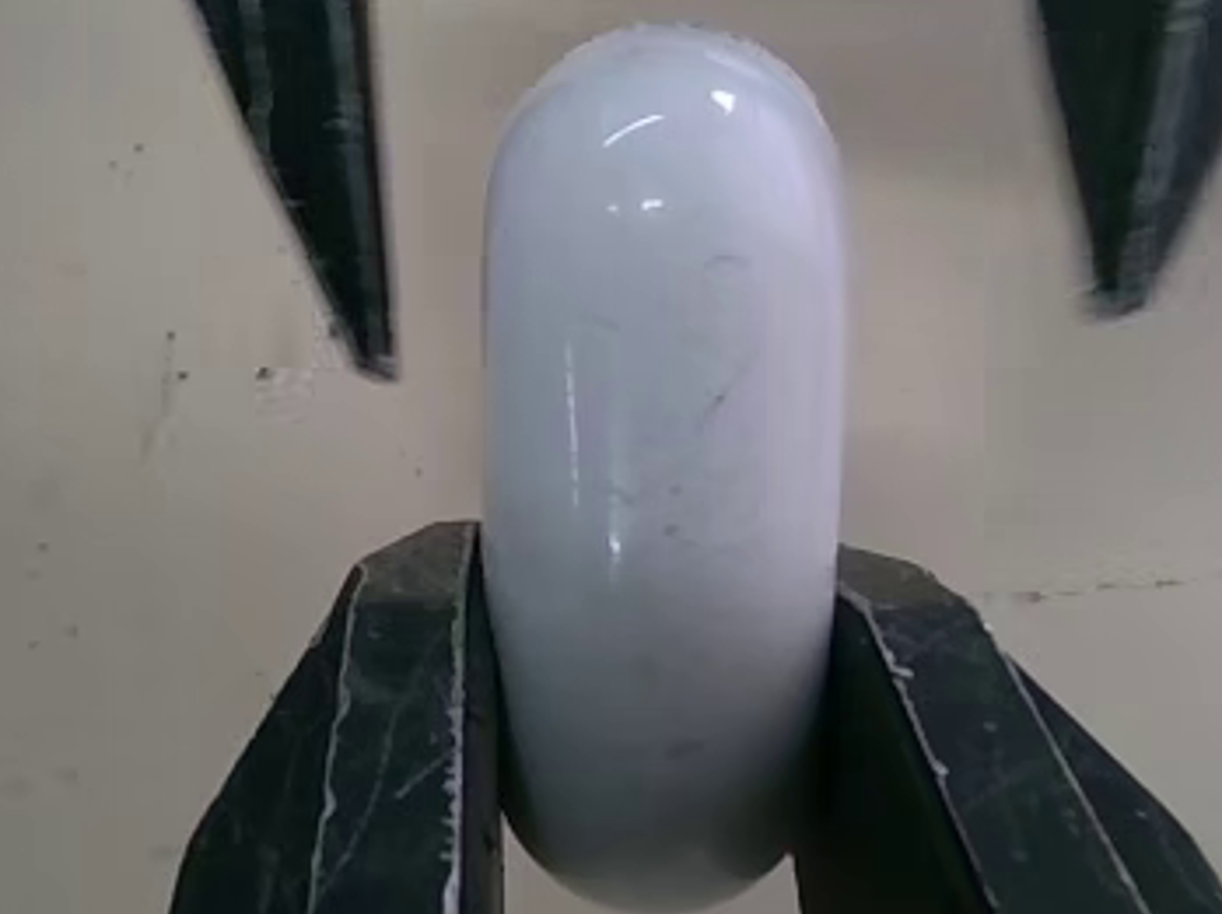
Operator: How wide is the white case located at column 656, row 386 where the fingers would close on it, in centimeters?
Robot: 2.0 cm.
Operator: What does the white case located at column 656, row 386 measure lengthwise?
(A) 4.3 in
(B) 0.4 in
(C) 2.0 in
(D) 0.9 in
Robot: (C)
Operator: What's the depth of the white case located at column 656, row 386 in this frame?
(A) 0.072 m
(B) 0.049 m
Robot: (A)
